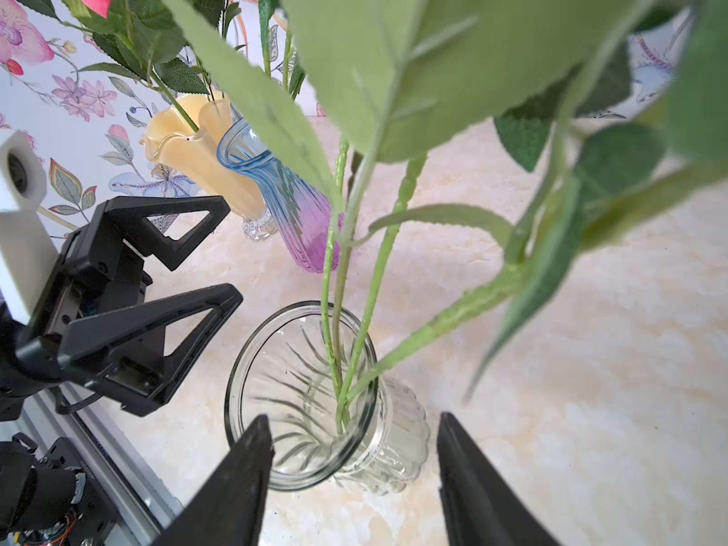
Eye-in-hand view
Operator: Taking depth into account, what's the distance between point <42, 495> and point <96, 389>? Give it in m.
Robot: Around 0.419 metres.
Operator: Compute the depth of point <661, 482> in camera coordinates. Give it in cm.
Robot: Around 27.2 centimetres.
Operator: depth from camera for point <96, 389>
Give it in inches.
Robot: Around 5.9 inches.
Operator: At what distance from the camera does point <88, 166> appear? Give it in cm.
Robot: Around 61.7 centimetres.
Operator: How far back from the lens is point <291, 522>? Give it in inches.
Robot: Around 13.4 inches.
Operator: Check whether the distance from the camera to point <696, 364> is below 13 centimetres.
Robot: No.
